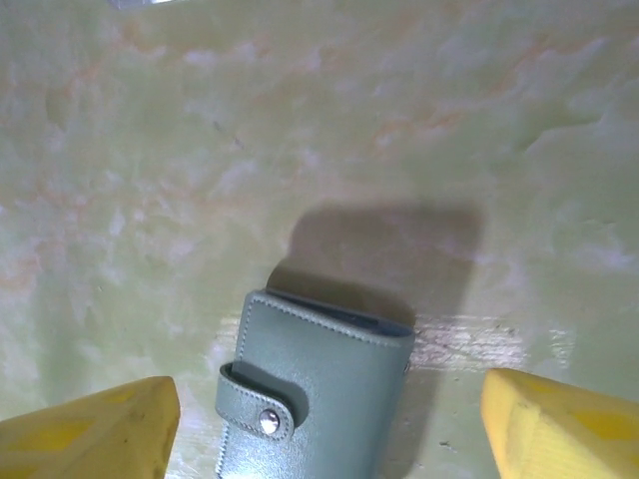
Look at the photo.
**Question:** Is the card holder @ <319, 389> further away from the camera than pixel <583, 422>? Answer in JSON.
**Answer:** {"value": true}

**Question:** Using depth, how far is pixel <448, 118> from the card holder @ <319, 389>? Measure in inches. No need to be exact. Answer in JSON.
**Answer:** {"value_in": 5}

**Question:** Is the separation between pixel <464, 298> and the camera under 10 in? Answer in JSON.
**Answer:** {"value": true}

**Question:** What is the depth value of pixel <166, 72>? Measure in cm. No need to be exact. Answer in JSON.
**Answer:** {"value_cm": 18}

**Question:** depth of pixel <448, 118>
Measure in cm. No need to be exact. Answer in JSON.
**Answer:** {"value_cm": 15}

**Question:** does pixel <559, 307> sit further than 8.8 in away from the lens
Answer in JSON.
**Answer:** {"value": false}

